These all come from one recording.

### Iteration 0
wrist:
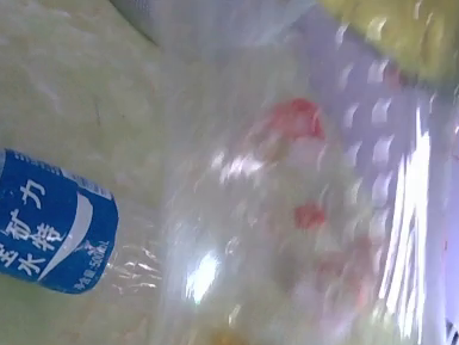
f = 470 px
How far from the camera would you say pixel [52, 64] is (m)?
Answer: 0.356 m
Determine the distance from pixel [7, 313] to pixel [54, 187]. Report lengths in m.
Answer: 0.080 m
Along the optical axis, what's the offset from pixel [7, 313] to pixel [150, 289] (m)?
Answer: 0.072 m

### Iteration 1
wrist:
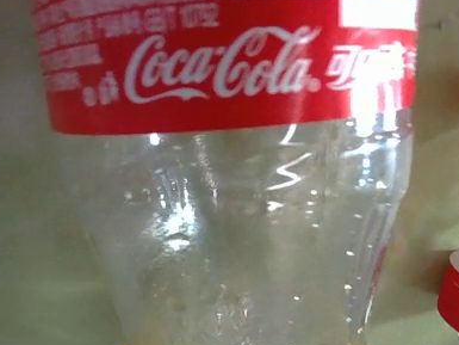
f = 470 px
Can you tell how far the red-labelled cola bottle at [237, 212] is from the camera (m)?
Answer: 0.067 m

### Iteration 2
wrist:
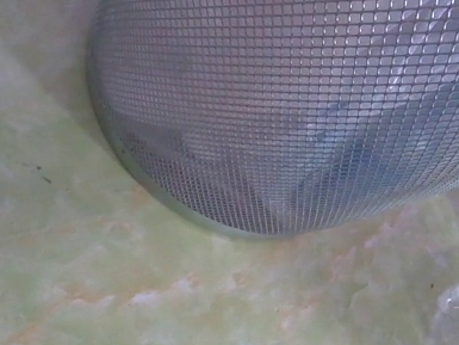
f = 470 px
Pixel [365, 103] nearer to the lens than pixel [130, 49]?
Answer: Yes
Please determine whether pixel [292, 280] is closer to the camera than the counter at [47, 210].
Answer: No
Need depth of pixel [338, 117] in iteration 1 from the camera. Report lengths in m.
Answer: 0.065 m
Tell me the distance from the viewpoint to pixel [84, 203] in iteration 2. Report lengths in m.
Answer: 0.256 m
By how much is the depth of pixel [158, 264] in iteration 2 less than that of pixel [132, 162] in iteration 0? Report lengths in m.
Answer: 0.107 m
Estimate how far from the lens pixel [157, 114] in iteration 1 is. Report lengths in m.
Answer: 0.064 m
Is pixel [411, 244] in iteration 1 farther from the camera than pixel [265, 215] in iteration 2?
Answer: No
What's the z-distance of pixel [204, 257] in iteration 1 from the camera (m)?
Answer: 0.070 m
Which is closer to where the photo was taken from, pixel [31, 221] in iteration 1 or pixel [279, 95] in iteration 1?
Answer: Pixel [279, 95] in iteration 1
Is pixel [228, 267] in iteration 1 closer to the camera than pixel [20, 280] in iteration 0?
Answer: Yes
